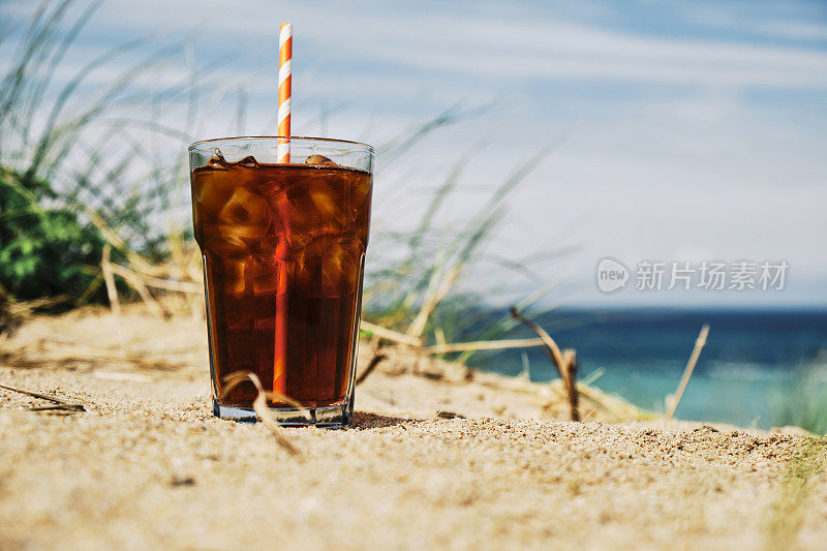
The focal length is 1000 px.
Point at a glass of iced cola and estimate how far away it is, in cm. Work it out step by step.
Pixel: (282, 270)
Endpoints: (274, 138), (291, 423)
Apparent size = √((291 - 274)² + (423 - 138)²) = 286 px
Real size ≈ 13.2 cm
Distance from the camera = focal length · real size / apparent size = 1000 · 13.2 / 286 = 46.2 cm
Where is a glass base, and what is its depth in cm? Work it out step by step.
Pixel: (289, 415)
Endpoints: (213, 411), (353, 418)
Apparent size = √((353 - 213)² + (418 - 411)²) = 140 px
Real size ≈ 6.4 cm
Distance from the camera = focal length · real size / apparent size = 1000 · 6.4 / 140 = 45.7 cm
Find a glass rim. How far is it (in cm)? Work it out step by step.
Pixel: (278, 138)
Endpoints: (193, 142), (371, 146)
Apparent size = √((371 - 193)² + (146 - 142)²) = 178 px
Real size ≈ 8.3 cm
Distance from the camera = focal length · real size / apparent size = 1000 · 8.3 / 178 = 46.6 cm
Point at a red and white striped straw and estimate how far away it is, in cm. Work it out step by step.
Pixel: (284, 89)
Endpoints: (283, 161), (285, 23)
Apparent size = √((285 - 283)² + (161 - 23)²) = 138 px
Real size ≈ 6.7 cm
Distance from the camera = focal length · real size / apparent size = 1000 · 6.7 / 138 = 48.6 cm
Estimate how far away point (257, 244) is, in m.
0.46
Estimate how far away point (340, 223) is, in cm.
46.5
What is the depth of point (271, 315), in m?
0.46
